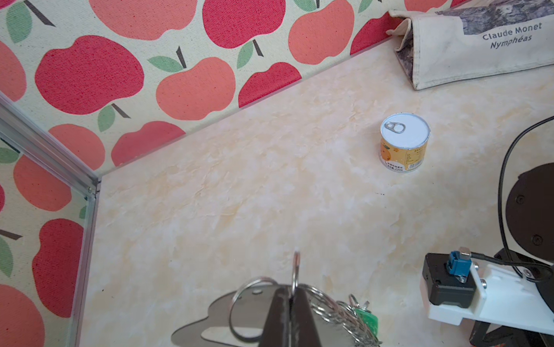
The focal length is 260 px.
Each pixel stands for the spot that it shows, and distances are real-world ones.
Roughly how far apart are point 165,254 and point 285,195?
229mm

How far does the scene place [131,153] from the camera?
26.48 inches

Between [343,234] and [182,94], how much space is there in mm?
468

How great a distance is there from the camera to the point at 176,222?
0.510m

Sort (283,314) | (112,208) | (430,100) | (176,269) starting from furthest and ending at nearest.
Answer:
(112,208), (430,100), (176,269), (283,314)

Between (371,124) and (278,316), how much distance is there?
49.6cm

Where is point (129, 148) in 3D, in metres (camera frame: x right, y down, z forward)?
(-0.363, -0.061, 0.663)

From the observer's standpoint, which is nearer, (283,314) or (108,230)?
(283,314)

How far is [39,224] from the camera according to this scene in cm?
52.3

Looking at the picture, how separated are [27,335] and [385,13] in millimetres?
945

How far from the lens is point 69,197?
0.620 m

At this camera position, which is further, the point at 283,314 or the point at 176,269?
the point at 176,269

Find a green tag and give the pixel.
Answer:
(365, 319)

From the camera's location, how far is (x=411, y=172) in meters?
0.438

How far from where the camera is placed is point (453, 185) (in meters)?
0.406

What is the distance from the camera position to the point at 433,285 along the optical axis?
0.694ft

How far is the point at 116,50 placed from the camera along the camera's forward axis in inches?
20.22

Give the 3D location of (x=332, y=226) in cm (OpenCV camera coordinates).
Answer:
(9.0, 7.8, 42.3)
